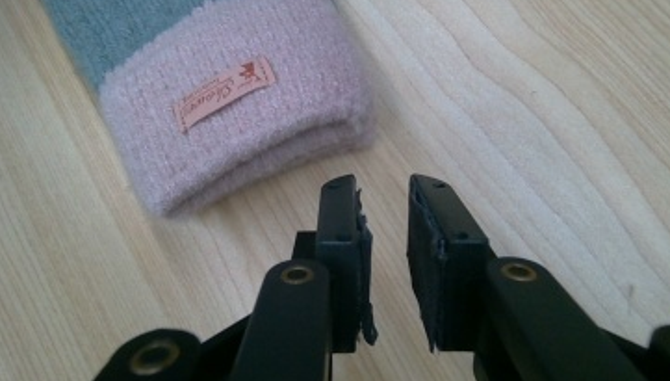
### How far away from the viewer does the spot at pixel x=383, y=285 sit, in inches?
5.6in

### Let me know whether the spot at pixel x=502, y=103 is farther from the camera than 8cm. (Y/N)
Y

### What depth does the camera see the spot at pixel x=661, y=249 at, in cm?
13.6cm

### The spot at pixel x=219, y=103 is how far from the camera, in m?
0.120m

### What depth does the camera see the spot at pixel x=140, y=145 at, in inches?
4.9in

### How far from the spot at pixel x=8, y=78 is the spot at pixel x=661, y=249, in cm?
25.7cm

